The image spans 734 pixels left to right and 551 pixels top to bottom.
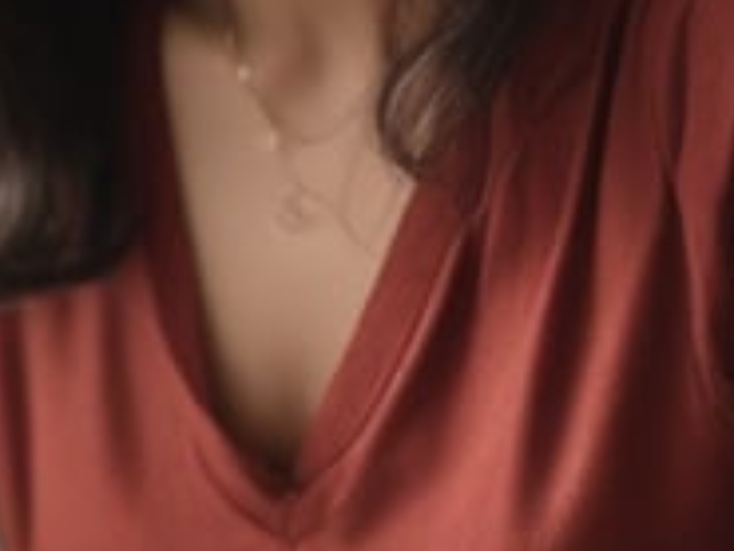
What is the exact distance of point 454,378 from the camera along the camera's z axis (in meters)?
1.35

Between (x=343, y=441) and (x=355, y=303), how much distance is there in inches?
2.8

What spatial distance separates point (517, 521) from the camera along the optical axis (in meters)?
1.31

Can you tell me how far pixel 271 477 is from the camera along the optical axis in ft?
4.53

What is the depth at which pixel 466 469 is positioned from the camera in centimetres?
133

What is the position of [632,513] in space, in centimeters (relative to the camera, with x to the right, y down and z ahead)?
(10, 9, 131)

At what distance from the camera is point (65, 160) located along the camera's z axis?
145cm

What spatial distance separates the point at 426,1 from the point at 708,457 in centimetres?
23

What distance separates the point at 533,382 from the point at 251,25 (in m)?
0.24

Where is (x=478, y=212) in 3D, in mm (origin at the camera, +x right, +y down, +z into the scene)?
(44, -25, 1357)

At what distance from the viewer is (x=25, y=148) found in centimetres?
145

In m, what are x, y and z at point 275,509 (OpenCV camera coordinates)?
(-0.04, 0.09, 1.37)

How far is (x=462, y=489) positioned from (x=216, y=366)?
15 centimetres

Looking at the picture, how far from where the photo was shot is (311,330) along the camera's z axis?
141 centimetres

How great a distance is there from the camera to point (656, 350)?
1.31 meters

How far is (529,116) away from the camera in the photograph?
135 cm

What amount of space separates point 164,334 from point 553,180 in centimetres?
19

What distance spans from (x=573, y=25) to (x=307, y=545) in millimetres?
231
